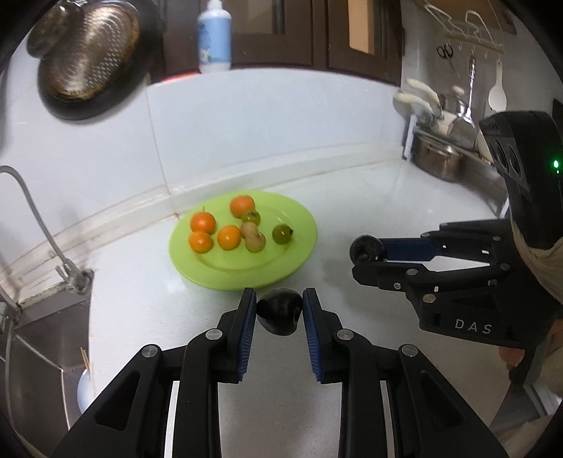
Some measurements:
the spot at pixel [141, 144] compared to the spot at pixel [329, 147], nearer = the spot at pixel [141, 144]
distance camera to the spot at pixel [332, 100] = 40.1 centimeters
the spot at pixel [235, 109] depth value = 32.7 centimeters
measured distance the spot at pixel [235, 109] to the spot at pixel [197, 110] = 6.7 centimeters
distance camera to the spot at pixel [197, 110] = 29.6 centimeters
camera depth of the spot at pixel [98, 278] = 25.8 centimeters
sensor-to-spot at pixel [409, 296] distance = 10.2 centimeters
